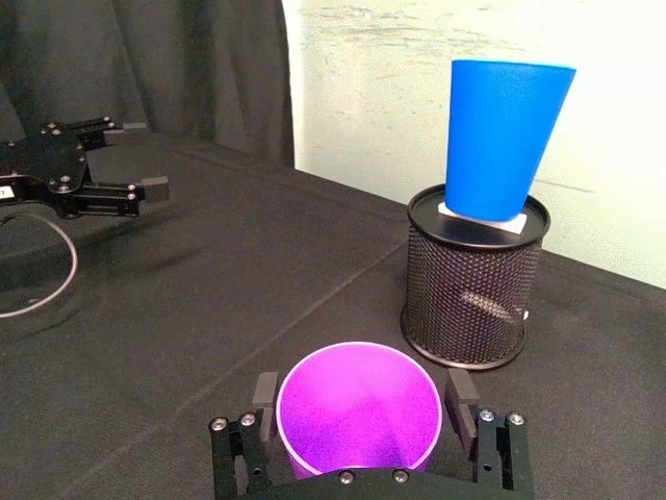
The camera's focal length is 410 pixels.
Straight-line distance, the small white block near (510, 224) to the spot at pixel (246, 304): 8.2 in.
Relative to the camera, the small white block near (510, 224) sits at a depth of 9.3 in.
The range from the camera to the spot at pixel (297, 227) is 17.7 in.
